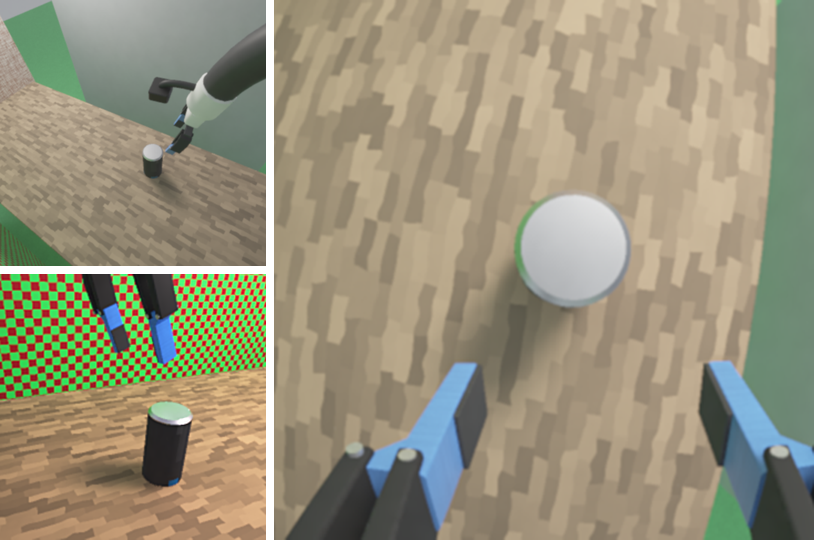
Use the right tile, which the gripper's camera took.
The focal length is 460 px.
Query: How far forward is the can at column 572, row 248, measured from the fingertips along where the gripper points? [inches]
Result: around 4.2 inches
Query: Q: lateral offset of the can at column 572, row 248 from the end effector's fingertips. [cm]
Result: left by 1.1 centimeters
